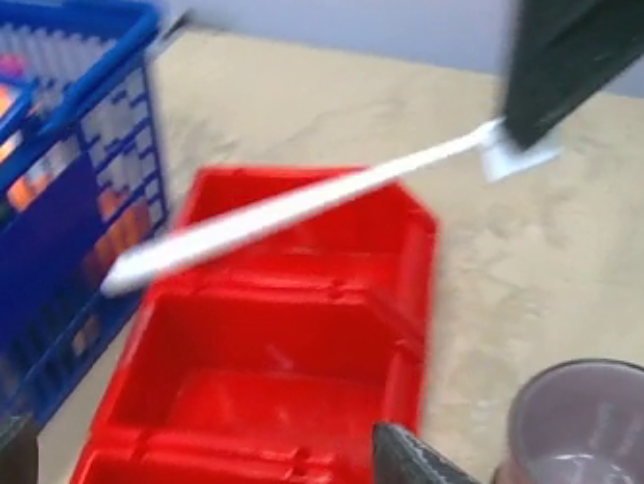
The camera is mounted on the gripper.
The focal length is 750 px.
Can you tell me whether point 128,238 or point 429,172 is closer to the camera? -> point 128,238
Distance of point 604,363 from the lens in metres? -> 0.367
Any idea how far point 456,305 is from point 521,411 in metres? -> 0.201
